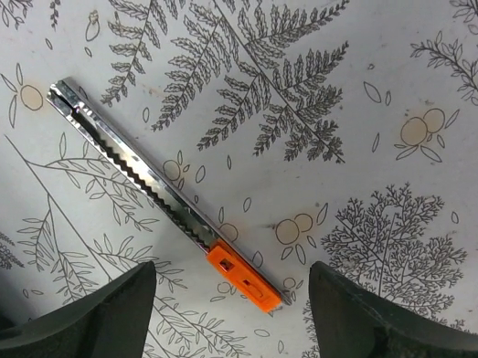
<question>How wide must the gripper open to fit around the orange latch at pixel 234,268?</question>
<answer>My estimate is 1.0 centimeters.</answer>
<question>I want to know how far the orange latch at pixel 234,268 is from the camera.</question>
<answer>Maybe 14.6 centimeters.</answer>
